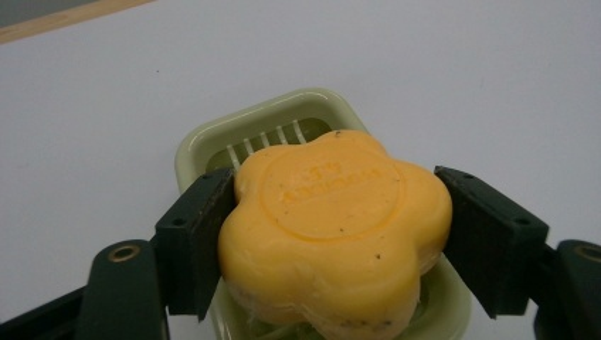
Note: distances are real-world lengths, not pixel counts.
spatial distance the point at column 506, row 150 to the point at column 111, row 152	23 centimeters.
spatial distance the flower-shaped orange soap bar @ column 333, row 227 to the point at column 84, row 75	24 centimeters.
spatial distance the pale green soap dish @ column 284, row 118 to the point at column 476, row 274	11 centimeters.
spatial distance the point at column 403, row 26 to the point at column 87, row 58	24 centimeters.
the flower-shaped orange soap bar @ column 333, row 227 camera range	7 centimeters.
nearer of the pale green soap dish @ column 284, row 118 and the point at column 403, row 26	The pale green soap dish @ column 284, row 118.
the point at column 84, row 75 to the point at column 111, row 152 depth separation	4 centimeters.
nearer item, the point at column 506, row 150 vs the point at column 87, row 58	The point at column 506, row 150.
